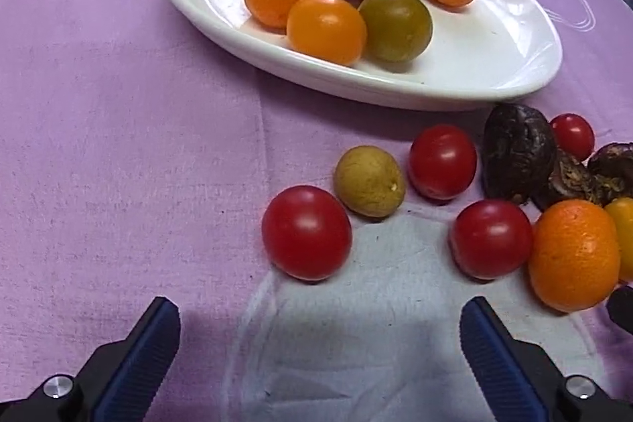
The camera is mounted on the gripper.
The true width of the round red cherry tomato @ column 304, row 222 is 3.0 cm.
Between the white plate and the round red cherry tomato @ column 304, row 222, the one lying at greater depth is the white plate.
